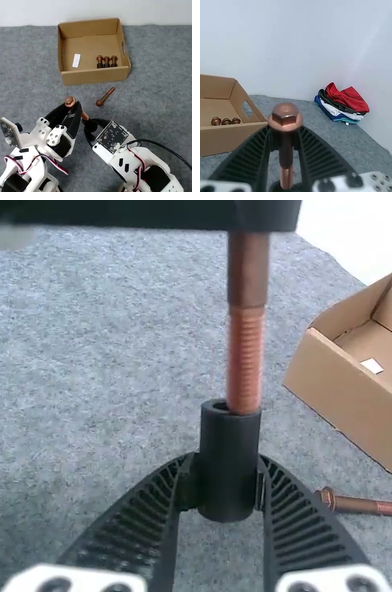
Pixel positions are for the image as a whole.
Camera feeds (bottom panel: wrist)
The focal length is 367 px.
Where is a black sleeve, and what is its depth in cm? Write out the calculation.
Position in the image: (229, 460)
Edge pixels: (195, 457), (256, 464)
Size in the image = √((256 - 195)² + (464 - 457)²) = 61 px
Actual size ≈ 2.1 cm
Depth = focal length × actual size / size in the image = 367 × 2.1 / 61 = 12.6 cm
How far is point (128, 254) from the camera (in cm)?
41.2
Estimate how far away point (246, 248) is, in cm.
9.5
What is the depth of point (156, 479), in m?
0.111
